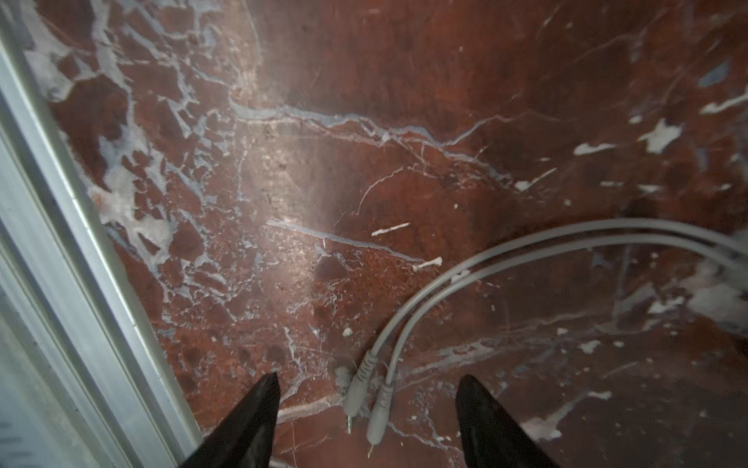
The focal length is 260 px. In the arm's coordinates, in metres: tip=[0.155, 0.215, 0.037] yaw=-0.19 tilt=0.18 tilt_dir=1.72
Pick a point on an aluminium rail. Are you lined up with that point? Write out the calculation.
Aluminium rail: pixel (60, 263)
Where the gripper would land: (365, 332)
Gap right in the picture ≈ -0.139 m
Gap up in the picture ≈ 0.029 m
Picture right, in the arm's axes = (cos(yaw), sin(yaw)) = (cos(-0.19), sin(-0.19)) = (0.982, -0.189)
Picture up, in the arm's axes = (-sin(yaw), cos(yaw)) = (0.189, 0.982)
Move = gap right * picture right + gap up * picture up = -0.139 * (0.982, -0.189) + 0.029 * (0.189, 0.982) = (-0.131, 0.055) m
Target = tip + move = (0.155, 0.215) + (-0.131, 0.055) = (0.024, 0.270) m
Distance to move = sqrt((-0.131)^2 + 0.055^2) = 0.142 m
Lined up (within 0.02 m)? 0.142 >= 0.02, so no
